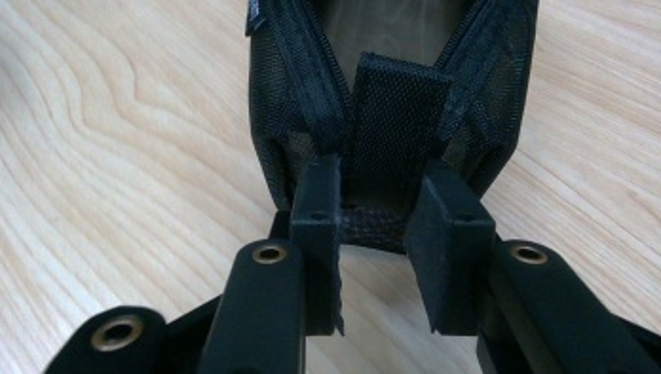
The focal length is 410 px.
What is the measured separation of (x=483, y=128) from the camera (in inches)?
3.75

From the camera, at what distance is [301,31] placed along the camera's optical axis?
0.09 m

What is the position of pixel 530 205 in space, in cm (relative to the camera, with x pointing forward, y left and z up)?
(15.8, -7.7, -0.7)

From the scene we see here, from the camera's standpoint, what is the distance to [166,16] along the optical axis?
0.23m

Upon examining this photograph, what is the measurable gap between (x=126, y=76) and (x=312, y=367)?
16.6 centimetres

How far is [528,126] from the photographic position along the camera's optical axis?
7.12 inches

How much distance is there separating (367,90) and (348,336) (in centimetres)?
8.6

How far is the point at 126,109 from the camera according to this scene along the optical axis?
19.3 centimetres

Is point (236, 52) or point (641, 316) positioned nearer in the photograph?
point (641, 316)

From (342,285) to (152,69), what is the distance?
14.8cm

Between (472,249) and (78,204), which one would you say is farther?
(78,204)

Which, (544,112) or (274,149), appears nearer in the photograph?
(274,149)

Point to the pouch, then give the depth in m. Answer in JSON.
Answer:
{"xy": [299, 69], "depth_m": 0.092}

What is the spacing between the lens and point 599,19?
0.22m

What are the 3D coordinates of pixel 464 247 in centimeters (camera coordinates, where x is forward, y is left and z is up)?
(7.5, -2.4, -1.1)

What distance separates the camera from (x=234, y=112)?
0.624ft

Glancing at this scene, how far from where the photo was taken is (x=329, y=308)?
78 millimetres

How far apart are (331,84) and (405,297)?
0.269 ft
